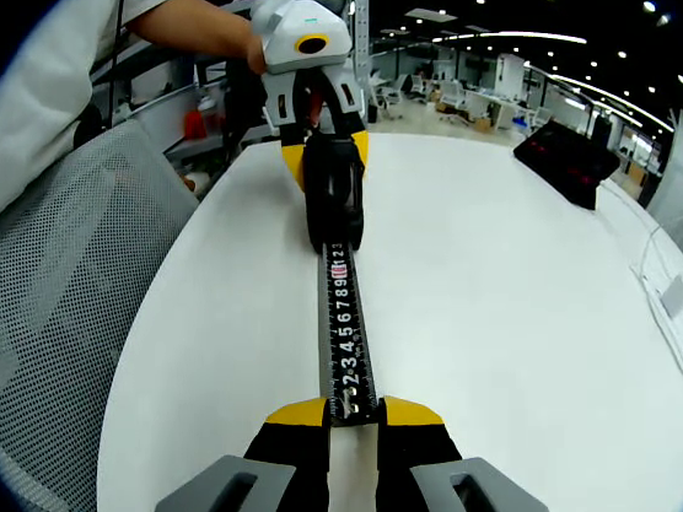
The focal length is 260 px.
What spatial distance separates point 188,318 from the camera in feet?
0.548

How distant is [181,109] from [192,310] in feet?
4.123

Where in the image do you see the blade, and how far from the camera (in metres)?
(342,332), 0.142 metres

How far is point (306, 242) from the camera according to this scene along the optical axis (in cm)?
22.7

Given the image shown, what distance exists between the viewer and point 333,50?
18.7 centimetres

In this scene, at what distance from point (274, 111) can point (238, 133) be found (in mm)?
908

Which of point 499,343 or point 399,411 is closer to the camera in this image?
point 399,411

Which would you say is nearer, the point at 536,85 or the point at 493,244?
the point at 493,244

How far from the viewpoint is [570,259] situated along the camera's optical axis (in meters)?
0.201

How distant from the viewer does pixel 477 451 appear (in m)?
0.094

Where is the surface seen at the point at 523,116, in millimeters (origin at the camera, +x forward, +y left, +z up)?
(3141, -3043, 2460)

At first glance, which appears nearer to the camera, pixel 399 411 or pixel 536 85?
pixel 399 411

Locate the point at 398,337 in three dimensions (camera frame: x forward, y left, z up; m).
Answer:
(0.154, -0.035, -0.050)

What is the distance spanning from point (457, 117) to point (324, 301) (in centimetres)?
469.3

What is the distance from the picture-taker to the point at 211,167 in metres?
1.032

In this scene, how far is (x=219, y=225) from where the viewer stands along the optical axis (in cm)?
26.0

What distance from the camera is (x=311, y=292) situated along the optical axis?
18.4 cm

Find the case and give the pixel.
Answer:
(333, 192)

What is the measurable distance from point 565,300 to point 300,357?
223mm
